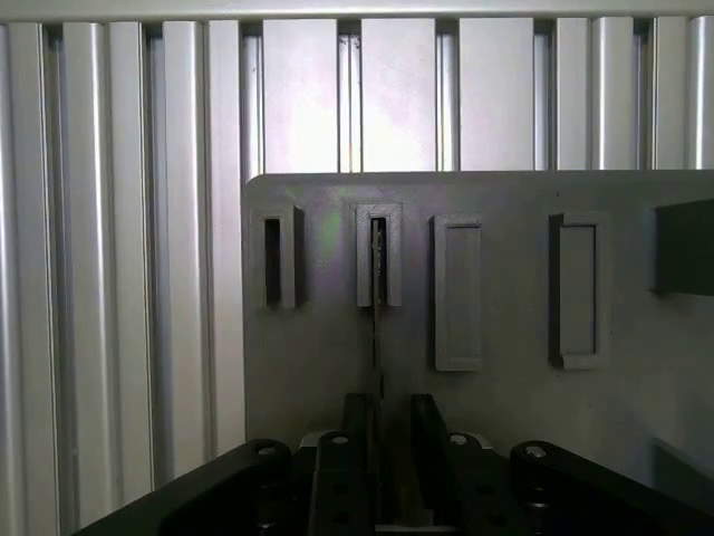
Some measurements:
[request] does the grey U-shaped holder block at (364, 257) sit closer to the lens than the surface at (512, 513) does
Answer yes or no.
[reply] No
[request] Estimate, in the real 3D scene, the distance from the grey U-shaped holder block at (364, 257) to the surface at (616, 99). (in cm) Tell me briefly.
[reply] It comes to 12.5 centimeters.
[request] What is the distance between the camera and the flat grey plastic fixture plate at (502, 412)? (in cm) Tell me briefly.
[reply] About 17.2 centimeters from the camera.
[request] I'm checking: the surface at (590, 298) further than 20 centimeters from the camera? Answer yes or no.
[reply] No
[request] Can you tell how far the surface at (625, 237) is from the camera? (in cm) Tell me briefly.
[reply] 17.0 centimeters.
